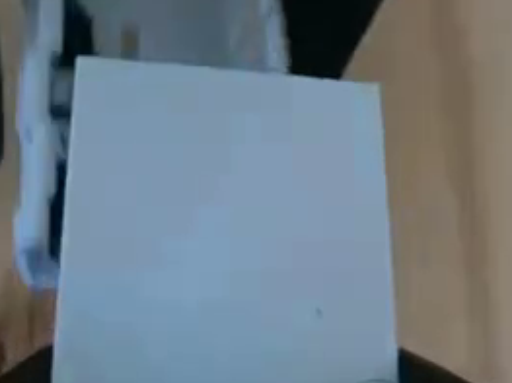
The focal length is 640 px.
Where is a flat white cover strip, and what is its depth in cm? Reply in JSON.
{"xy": [215, 333], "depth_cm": 8.8}
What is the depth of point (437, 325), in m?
0.168
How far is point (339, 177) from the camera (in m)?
0.097
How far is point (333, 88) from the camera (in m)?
0.101
